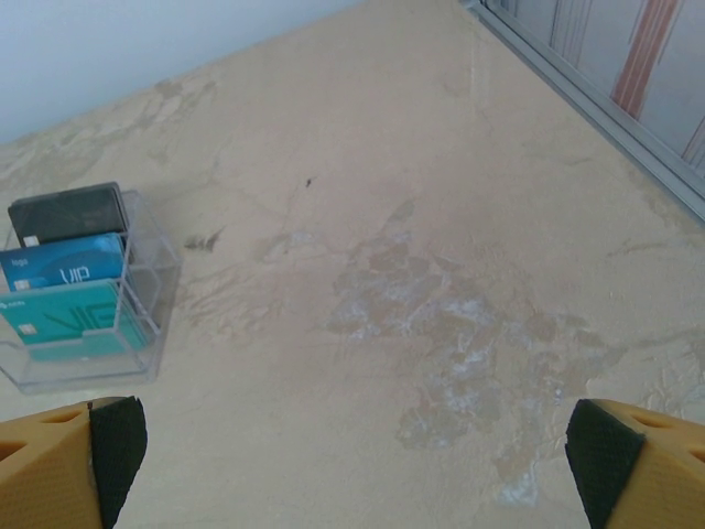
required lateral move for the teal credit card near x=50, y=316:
left
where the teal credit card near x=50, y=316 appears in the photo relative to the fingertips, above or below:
above
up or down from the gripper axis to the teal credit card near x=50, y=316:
down
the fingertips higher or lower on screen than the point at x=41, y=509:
higher
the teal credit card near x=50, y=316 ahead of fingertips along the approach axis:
0.169 metres
